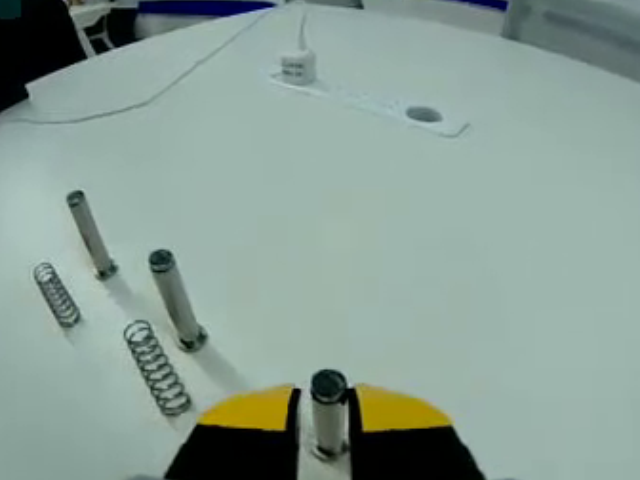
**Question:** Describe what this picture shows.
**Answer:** A gripper with yellow and black fingers is at a metal pin above a white table, with two more pins, two coiled springs and a white power strip further off.

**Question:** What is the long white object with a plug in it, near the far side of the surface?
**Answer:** A power strip

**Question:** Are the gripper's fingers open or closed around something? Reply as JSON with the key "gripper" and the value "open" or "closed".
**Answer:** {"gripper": "closed"}

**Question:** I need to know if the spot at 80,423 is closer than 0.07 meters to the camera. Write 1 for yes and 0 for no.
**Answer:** 0

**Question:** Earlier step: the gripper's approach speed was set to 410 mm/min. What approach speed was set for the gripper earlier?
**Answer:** The approach speed was set to 410 mm/min.

